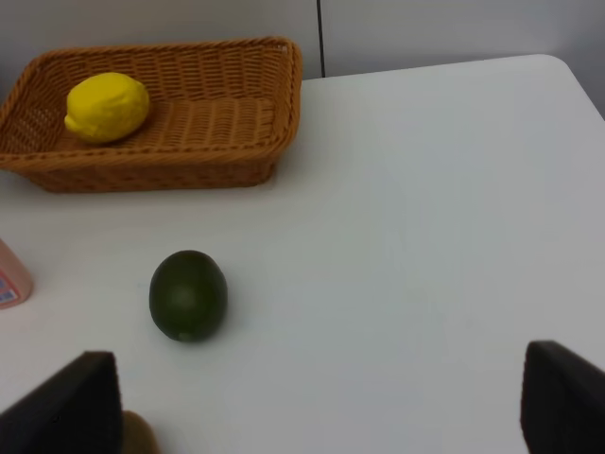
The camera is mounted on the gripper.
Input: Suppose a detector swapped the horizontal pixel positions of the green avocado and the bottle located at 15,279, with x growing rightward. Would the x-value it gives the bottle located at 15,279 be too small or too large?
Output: Too large
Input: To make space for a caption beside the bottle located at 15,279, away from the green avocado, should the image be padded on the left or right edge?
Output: Left
